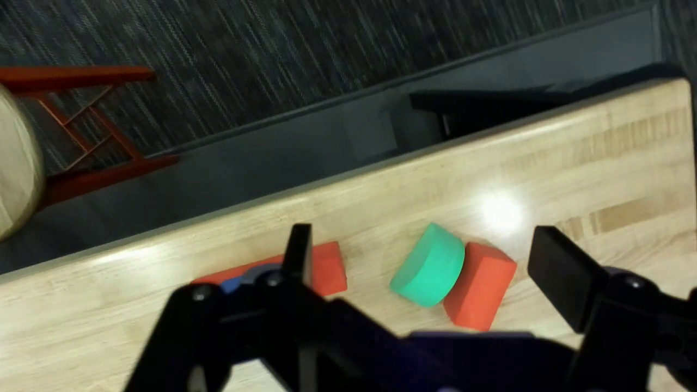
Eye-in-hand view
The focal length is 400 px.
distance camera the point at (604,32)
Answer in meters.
From the lens, the point at (604,32) is about 1.3 metres away.

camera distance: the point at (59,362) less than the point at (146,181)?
Yes.

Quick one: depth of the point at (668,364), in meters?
Measured from the camera, the point at (668,364) is 0.1 metres away.

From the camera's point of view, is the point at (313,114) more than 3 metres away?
No.

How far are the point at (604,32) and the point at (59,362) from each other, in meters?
Between the point at (604,32) and the point at (59,362), the distance is 1.6 metres.

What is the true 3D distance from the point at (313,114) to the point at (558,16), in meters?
Taking depth into account, the point at (313,114) and the point at (558,16) are 0.9 metres apart.

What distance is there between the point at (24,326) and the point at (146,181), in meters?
The point at (24,326) and the point at (146,181) are 1.1 metres apart.

